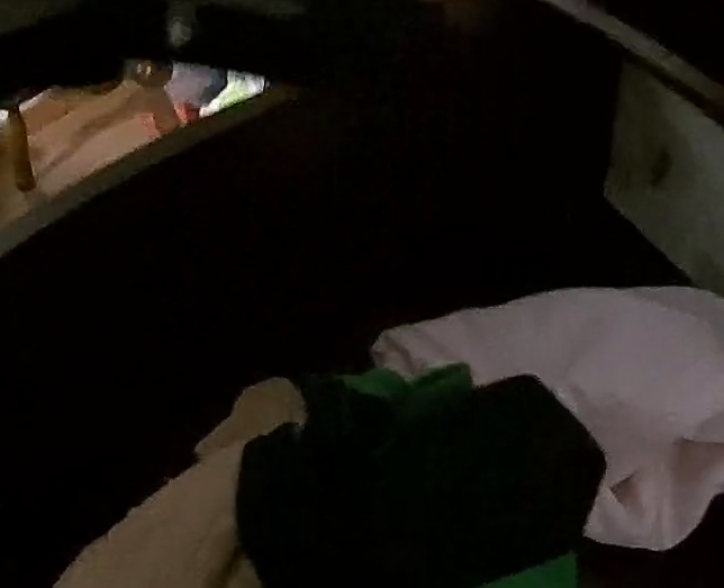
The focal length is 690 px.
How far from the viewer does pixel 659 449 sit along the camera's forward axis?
13.4 cm

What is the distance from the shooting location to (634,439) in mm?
134

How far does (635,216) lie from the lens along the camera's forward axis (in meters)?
0.227

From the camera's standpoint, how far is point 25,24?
0.064 m

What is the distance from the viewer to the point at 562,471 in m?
0.082

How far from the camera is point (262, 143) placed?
16.6 centimetres

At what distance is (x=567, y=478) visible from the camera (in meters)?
0.082

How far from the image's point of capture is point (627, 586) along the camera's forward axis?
0.156m
